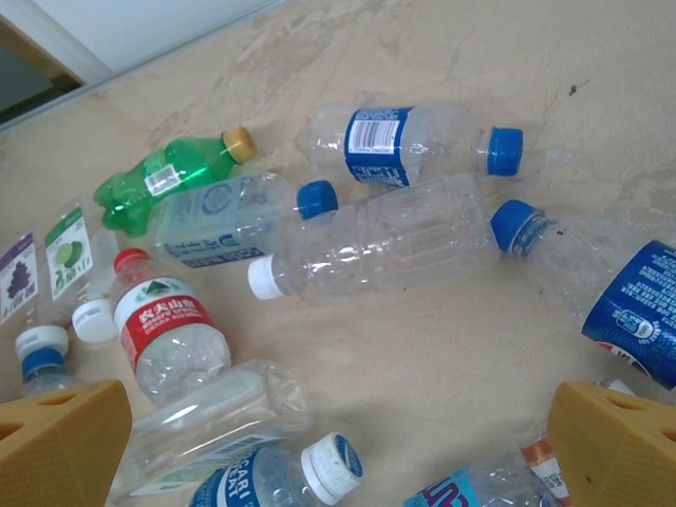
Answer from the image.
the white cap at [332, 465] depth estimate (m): 0.21
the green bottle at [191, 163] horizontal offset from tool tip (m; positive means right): -0.13
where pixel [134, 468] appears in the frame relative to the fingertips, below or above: below
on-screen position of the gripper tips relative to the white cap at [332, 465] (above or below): above
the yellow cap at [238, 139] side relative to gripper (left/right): left
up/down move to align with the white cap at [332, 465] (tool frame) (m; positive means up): -0.12
